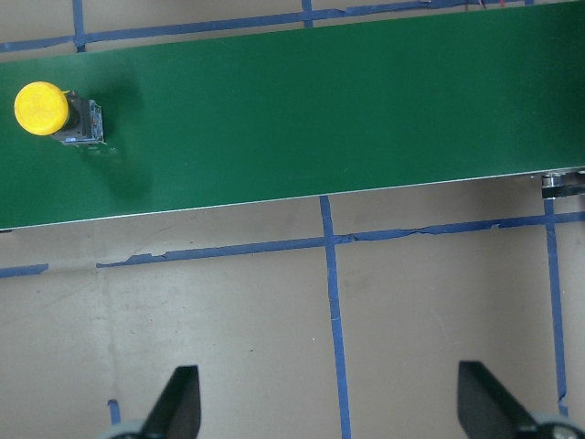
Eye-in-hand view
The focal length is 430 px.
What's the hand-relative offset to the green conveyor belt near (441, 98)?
Right by 119 mm, then up by 141 mm, then forward by 238 mm

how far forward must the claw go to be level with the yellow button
168 mm

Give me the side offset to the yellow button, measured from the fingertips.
Left by 200 mm

